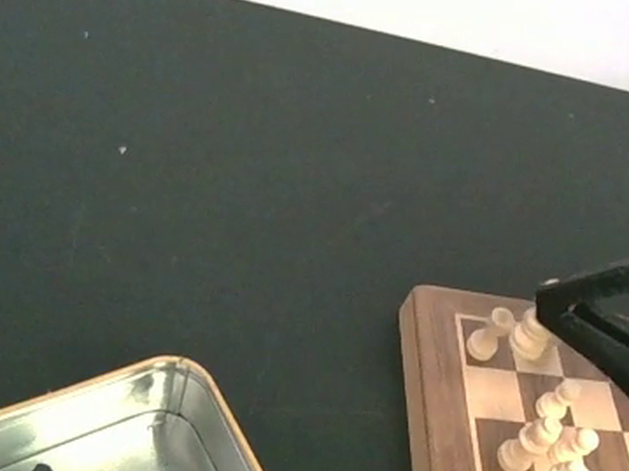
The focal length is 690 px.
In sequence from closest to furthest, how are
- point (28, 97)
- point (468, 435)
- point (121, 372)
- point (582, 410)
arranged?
point (121, 372) < point (468, 435) < point (582, 410) < point (28, 97)

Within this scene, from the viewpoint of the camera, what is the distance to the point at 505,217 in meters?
0.487

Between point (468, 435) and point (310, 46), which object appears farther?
point (310, 46)

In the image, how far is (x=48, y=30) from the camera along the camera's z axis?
48.9 cm

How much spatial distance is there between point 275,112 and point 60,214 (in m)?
0.171

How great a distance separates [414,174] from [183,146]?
161 millimetres

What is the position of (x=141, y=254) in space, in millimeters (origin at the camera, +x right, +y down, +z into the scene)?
(-95, 11, 386)

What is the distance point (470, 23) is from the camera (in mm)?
638

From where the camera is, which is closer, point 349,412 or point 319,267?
point 349,412

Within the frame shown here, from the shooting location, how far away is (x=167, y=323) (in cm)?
36.3

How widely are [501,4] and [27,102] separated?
41.2 centimetres

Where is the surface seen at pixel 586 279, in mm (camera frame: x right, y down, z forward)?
(104, 17, 255)

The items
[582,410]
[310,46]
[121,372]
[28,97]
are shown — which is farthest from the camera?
[310,46]

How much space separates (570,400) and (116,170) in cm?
28.9

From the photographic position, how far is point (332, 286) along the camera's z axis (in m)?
0.406

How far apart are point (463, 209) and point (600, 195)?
134mm

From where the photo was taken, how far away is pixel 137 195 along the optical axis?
16.30 inches

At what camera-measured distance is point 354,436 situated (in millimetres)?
346

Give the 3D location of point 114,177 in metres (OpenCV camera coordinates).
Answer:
(-0.118, -0.034, 0.418)

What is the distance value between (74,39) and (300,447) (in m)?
0.326

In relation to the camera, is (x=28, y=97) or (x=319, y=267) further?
(x=28, y=97)

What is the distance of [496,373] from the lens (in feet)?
1.193

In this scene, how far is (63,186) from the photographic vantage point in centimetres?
40.4
